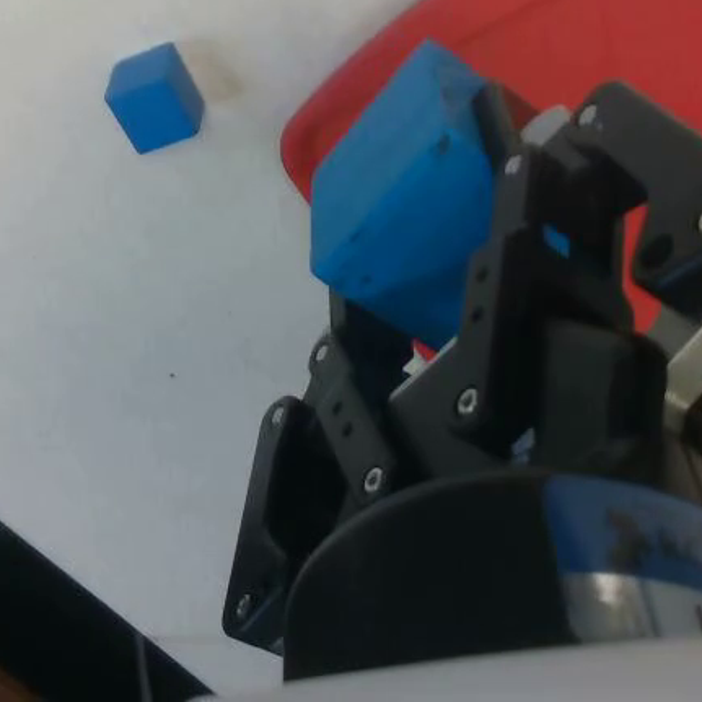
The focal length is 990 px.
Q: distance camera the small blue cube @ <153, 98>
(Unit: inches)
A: 15.6 in, roughly.
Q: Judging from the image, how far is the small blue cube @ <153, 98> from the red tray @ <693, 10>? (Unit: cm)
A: Roughly 21.3 cm.
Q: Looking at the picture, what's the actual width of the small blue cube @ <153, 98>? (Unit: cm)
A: About 3.5 cm.
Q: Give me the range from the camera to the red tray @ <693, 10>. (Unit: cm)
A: 38.6 cm or so.
